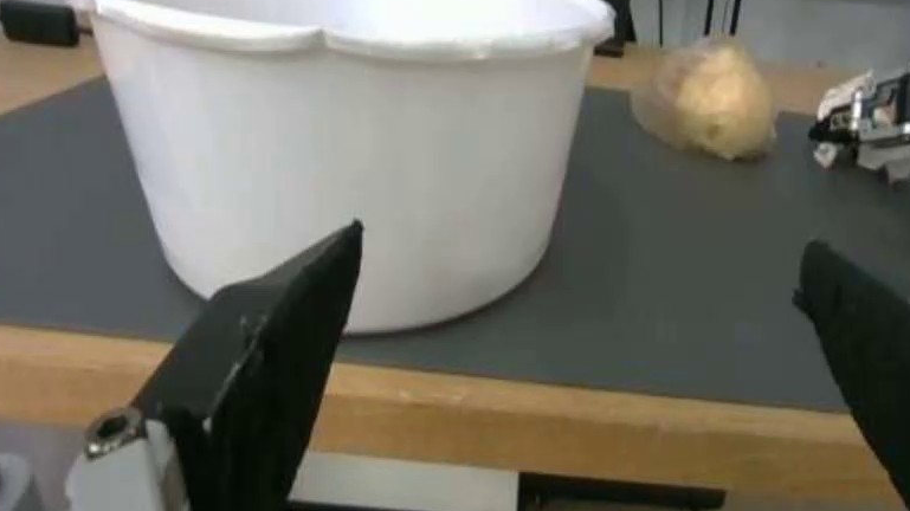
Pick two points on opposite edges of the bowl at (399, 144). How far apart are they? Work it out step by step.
True span ≈ 17.5 cm
Opposite edges: (121, 120), (568, 160)
Span in the image = √((568 − 121)² + (160 − 120)²) = 449 px
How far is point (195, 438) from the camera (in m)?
0.075
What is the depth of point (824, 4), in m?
3.104
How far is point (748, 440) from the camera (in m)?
0.217
